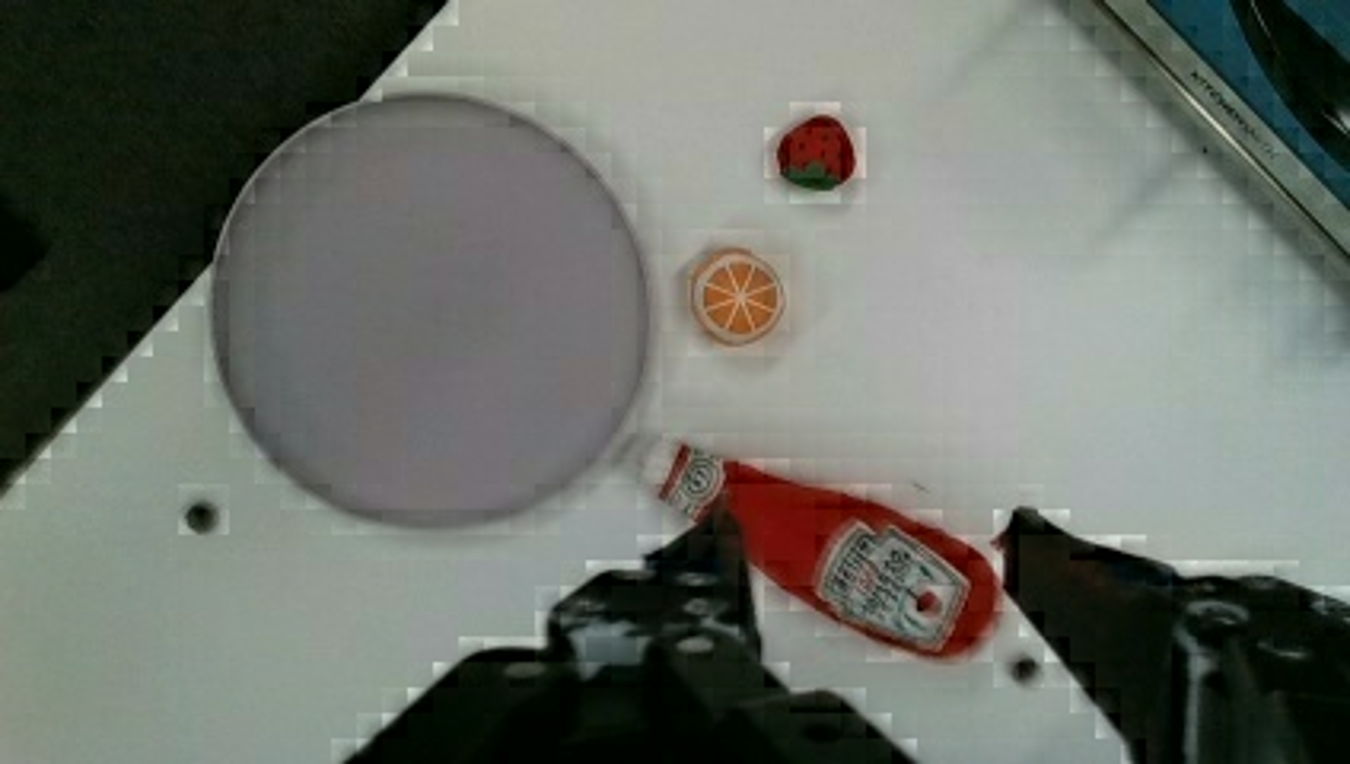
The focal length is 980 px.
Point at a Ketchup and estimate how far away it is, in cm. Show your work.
Pixel: (886, 574)
Edges: (644, 472), (992, 621)
Size in the image = √((992 − 644)² + (621 − 472)²) = 379 px
True size ≈ 20.8 cm
Depth = focal length × true size / size in the image = 980 × 20.8 / 379 = 53.8 cm
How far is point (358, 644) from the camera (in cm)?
56.5
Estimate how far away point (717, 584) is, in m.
0.130
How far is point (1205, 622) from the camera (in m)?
0.122
